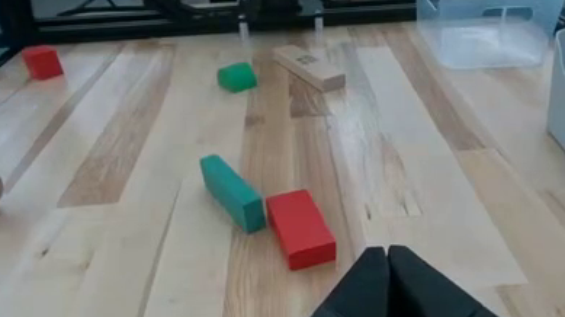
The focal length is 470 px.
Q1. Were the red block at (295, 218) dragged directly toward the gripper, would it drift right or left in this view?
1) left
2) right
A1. 2) right

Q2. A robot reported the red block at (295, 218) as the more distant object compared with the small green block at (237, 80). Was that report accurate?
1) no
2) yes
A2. 1) no

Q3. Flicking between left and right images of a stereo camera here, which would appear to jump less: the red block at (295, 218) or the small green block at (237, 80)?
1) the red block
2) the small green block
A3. 2) the small green block

